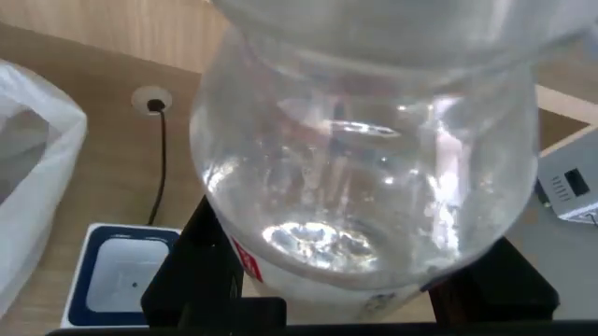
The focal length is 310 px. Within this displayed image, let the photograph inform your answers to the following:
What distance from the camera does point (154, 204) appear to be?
0.357 metres

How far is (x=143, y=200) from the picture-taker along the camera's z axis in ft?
1.168

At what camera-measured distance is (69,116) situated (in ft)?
1.173
